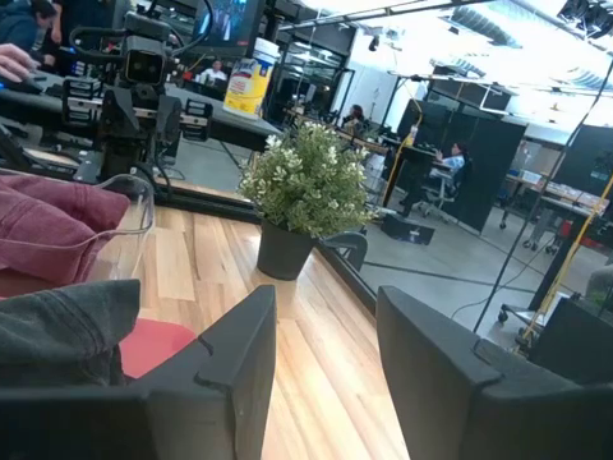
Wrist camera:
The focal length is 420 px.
Verify: the point at (32, 256) has smaller depth from the camera than the point at (552, 58).
yes
Which is nearer to us in this shot, the point at (328, 196) or the point at (317, 63)?
the point at (328, 196)
Tell me which of the point at (333, 58) and the point at (418, 170) is more distant from the lens.
the point at (333, 58)
Compute the norm of the vector from the point at (328, 196) to the point at (333, 58).
5.11 m
How far off is the point at (418, 170) from the point at (32, 256)?
4.33 m
How far back from the lens is the point at (501, 79)?
4.90 m
So how far is the point at (317, 63) from the point at (552, 58)?
2.67 m
